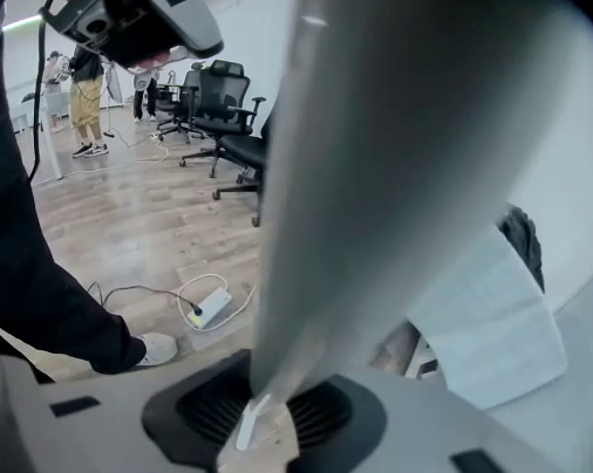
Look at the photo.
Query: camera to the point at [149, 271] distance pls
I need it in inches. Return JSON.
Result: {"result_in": 25.4}
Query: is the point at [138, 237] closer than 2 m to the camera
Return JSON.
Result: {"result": true}
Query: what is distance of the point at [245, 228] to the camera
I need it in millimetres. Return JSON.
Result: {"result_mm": 1126}
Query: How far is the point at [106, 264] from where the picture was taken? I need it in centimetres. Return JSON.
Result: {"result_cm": 55.3}
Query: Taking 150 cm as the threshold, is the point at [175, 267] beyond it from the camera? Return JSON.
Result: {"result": false}
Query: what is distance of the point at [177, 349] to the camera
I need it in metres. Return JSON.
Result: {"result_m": 0.477}
